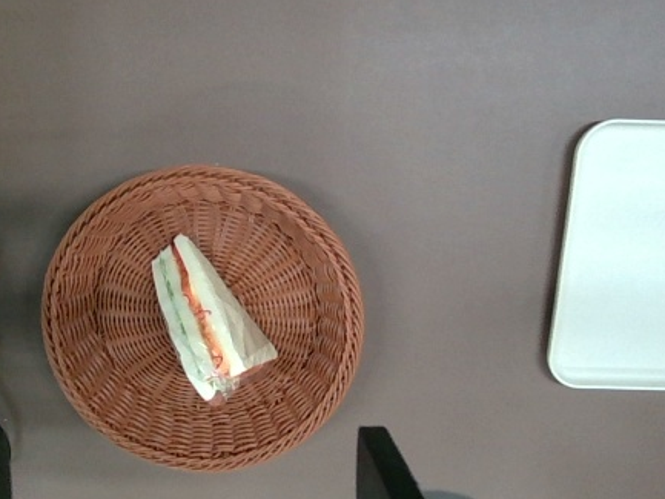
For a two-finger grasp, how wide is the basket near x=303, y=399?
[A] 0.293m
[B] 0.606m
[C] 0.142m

A

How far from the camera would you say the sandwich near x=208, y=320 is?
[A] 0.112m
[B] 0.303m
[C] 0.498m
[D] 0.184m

C

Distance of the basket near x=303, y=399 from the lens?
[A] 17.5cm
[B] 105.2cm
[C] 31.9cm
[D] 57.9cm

D

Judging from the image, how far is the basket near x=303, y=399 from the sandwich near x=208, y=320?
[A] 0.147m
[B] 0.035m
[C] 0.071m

A

